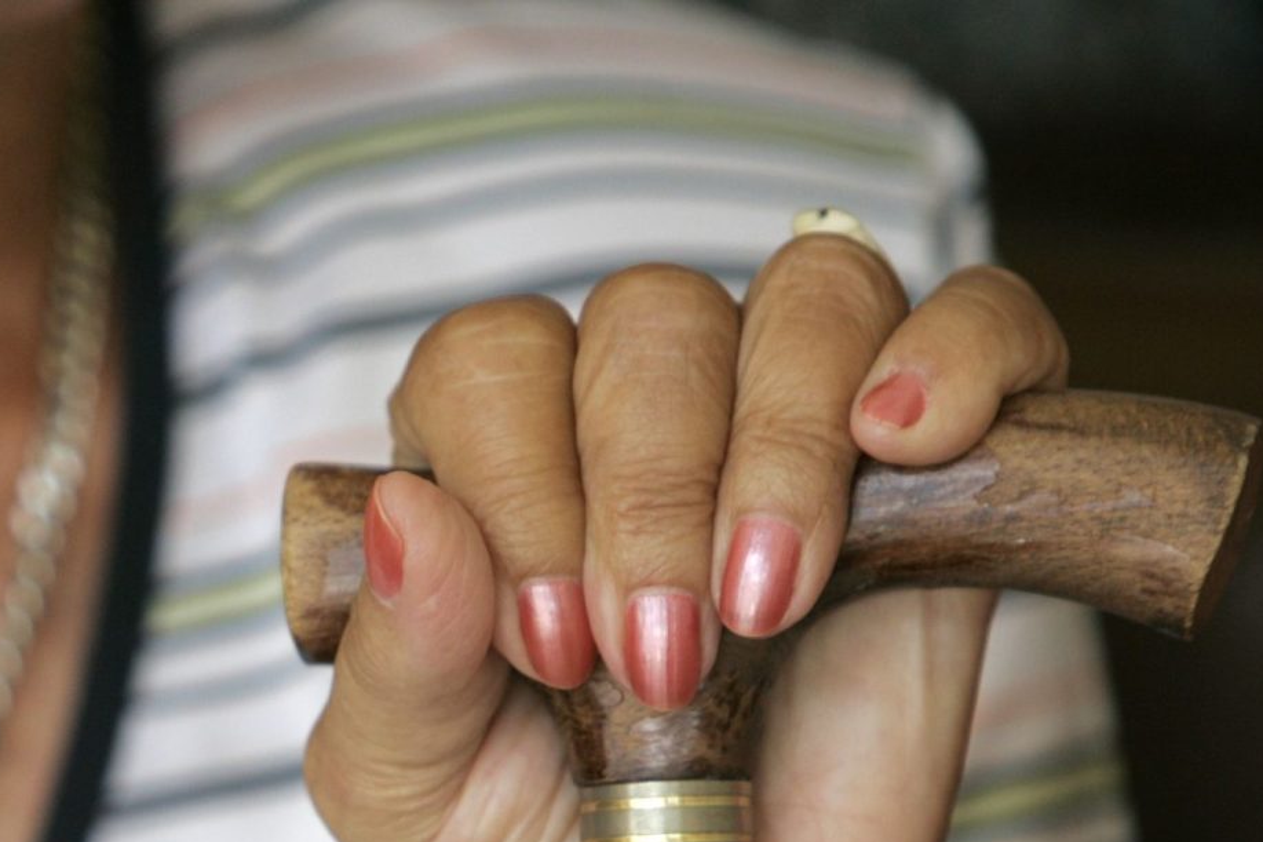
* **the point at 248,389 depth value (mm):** 681
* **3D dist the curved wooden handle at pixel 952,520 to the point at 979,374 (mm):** 17
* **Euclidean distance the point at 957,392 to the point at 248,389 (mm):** 237
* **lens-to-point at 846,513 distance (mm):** 463
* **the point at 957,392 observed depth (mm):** 459
